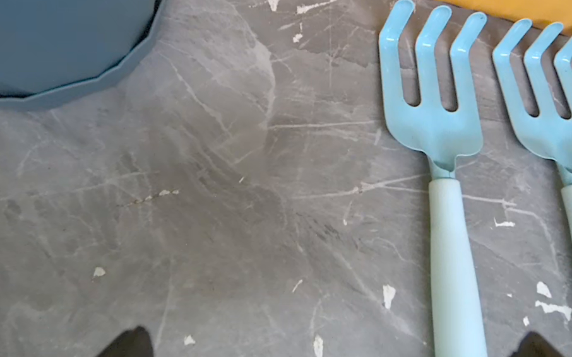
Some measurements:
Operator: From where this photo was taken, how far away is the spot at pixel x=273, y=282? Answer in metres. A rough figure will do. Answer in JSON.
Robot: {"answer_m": 0.22}
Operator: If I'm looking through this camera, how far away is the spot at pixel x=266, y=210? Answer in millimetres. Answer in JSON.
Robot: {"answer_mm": 226}
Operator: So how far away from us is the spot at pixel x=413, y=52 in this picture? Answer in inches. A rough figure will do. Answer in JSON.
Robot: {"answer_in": 11}
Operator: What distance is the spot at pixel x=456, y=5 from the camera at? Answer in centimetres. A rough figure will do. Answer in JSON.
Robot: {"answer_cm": 27}
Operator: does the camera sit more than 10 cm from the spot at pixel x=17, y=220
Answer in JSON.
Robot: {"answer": true}
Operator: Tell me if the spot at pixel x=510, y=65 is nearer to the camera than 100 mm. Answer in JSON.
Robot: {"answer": false}
